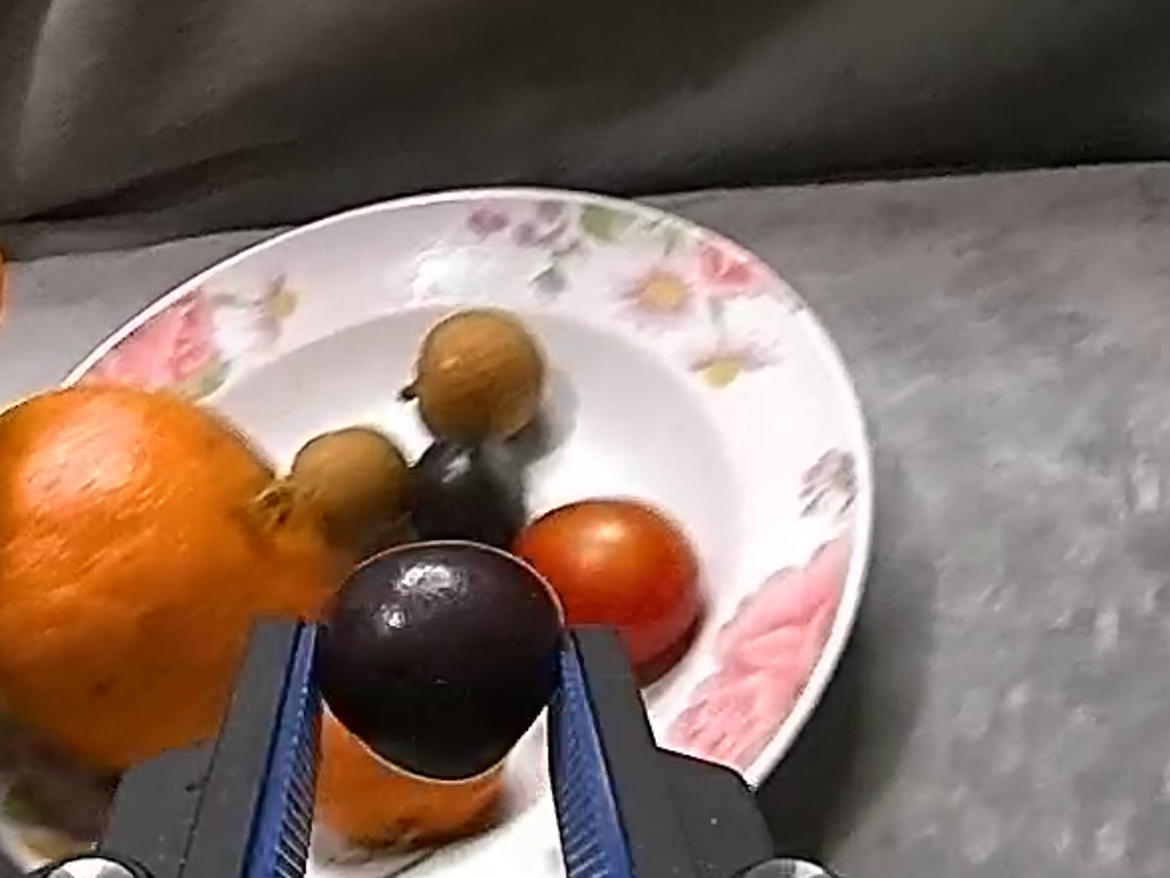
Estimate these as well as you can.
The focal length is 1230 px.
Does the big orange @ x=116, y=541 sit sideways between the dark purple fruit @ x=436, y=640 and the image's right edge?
no
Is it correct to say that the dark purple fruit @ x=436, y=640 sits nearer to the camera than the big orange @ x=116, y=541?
yes
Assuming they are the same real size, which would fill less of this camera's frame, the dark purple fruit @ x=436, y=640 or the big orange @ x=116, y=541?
the big orange
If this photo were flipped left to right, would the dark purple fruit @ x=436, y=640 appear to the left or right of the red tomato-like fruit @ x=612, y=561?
right
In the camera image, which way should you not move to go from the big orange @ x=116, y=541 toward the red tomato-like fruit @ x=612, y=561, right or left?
left
